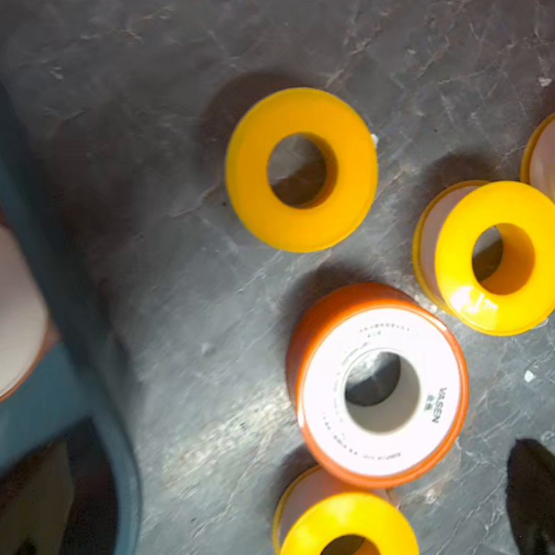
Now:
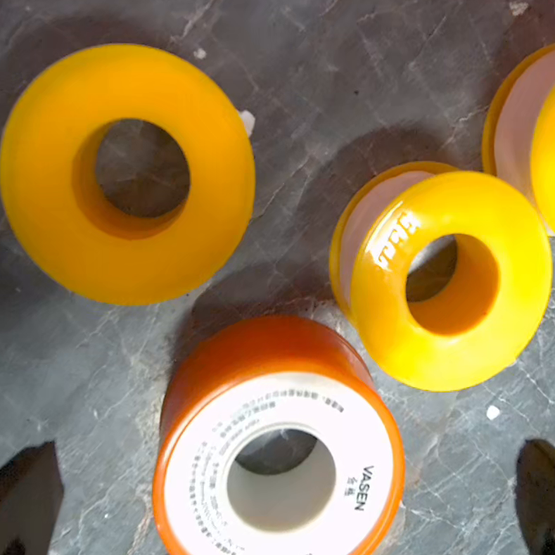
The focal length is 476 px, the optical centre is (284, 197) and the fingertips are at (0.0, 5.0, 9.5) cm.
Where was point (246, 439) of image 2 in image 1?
[360, 356]
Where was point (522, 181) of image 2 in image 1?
[550, 191]
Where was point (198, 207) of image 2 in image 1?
[341, 192]
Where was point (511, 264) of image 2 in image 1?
[543, 246]
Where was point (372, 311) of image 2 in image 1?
[447, 273]
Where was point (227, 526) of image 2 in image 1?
[342, 423]
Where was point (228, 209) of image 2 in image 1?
[359, 195]
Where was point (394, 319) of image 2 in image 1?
[463, 279]
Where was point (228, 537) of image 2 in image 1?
[342, 431]
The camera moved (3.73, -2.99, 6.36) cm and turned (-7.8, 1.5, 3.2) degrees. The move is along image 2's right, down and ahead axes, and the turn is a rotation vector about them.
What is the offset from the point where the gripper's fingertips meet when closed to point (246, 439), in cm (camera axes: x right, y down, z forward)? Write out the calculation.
Match in image 1: (360, 356)
Lens distortion: small
Without the rotation = (360, 356) rotated by (7.8, -1.5, -3.2) degrees = (352, 282)
Parallax in y = 282 − 439 = -157 px
Pixels from centre = 282 − 197 = 85 px
Depth = (focal length × move down − pixels from centre × move ahead) / parallax = (476 × (-2.99) − 85 × 6.36) / (-157) = (-1423.24 − 540.6) / (-157) = -1963.84 / (-157) = 12.5 cm
Right of the camera ≈ -1.0 cm
Down from the camera ≈ 6.0 cm
Offset = (right, down, depth) − fingertips = (-1.0, 6.0, 12.5) − (0.0, 5.0, 9.5) = (-1.0, 1.0, 3.0) cm
If I closed now, would that point be between the fingertips? no
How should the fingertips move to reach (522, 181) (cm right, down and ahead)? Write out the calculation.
Match in image 1: (550, 191)
Lens distortion: small
Without the rotation = (550, 191) rotated by (7.8, -1.5, -3.2) degrees = (535, 112)
Parallax in y = 112 − 181 = -69 px
Pixels from centre = 112 − 197 = -85 px
Depth = (focal length × move down − pixels from centre × move ahead) / parallax = (476 × (-2.99) − (-85) × 6.36) / (-69) = (-1423.24 − (-540.6)) / (-69) = -882.64 / (-69) = 12.8 cm
Right of the camera = (x − centre x) × depth / focal length = (522 − 284) × 12.8 / 476 = 6.4 cm
Down from the camera = (y − centre y) × depth / focal length = (181 − 197) × 12.8 / 476 = -0.4 cm
Offset = (right, down, depth) − fingertips = (6.4, -0.4, 12.8) − (0.0, 5.0, 9.5) = (6.4, -5.4, 3.3) cm
If I closed now, would that point be between the fingertips? no
